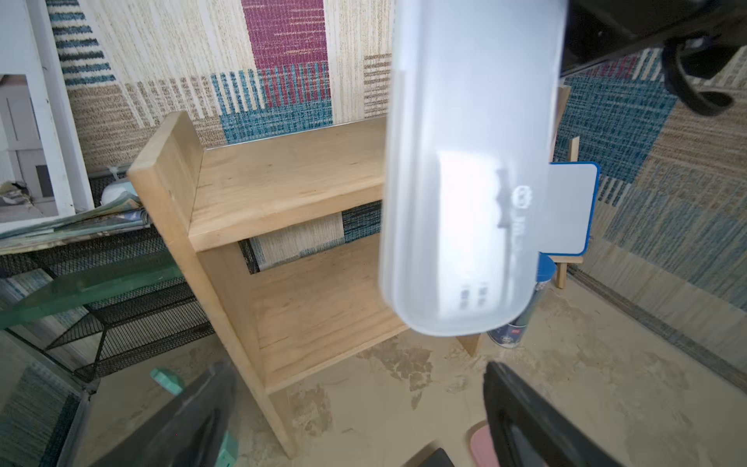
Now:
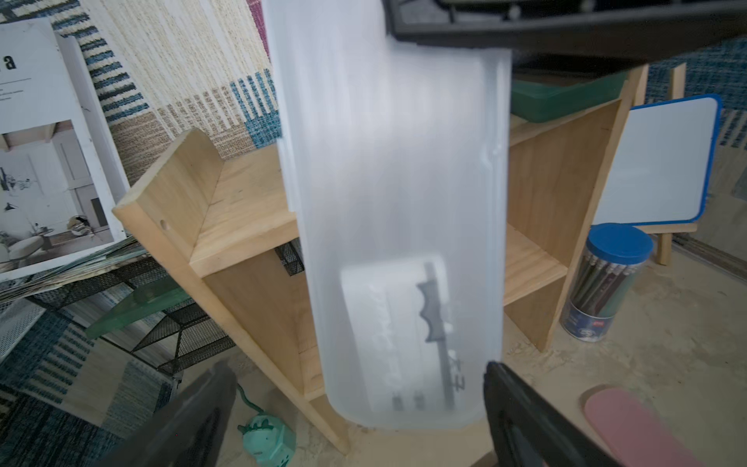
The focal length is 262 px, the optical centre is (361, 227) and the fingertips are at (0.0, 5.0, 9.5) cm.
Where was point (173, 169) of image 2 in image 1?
[172, 145]
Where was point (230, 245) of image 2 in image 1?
[231, 224]
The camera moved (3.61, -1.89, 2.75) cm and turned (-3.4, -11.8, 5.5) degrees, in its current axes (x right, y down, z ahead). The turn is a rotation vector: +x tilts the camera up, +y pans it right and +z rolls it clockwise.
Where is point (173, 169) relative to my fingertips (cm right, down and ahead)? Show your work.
Same point in image 1: (172, 145)
Lens distortion: small
With the camera's turn undone = (172, 145) rotated by (3.4, 11.8, -5.5) degrees = (235, 153)
Disparity in x = 235 - 173 = 62 px
Pixels from centre = 235 - 361 = -126 px
Depth = (focal length * move right - pixels from centre * move ahead) / disparity = (262 * 3.61 - (-126) * 2.75) / 62 = (945.82 - (-346.5)) / 62 = 1292.32 / 62 = 20.8 cm
Right of the camera ≈ -14.9 cm
Down from the camera ≈ -4.3 cm
Offset = (right, down, depth) - fingertips = (-14.9, -4.3, 20.8) - (0.0, 5.0, 9.5) = (-14.9, -9.3, 11.3) cm
Between the fingers? no
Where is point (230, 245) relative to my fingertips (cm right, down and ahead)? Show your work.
Same point in image 1: (231, 224)
Lens distortion: small
With the camera's turn undone = (231, 224) rotated by (3.4, 11.8, -5.5) degrees = (292, 218)
Disparity in x = 292 - 230 = 62 px
Pixels from centre = 292 - 361 = -69 px
Depth = (focal length * move right - pixels from centre * move ahead) / disparity = (262 * 3.61 - (-69) * 2.75) / 62 = (945.82 - (-189.75)) / 62 = 1135.57 / 62 = 18.3 cm
Right of the camera = (x - centre x) * depth / focal length = (230 - 361) * 18.3 / 262 = -9.2 cm
Down from the camera = (y - centre y) * depth / focal length = (245 - 227) * 18.3 / 262 = 1.3 cm
Offset = (right, down, depth) - fingertips = (-9.2, 1.3, 18.3) - (0.0, 5.0, 9.5) = (-9.2, -3.7, 8.8) cm
Between the fingers? no
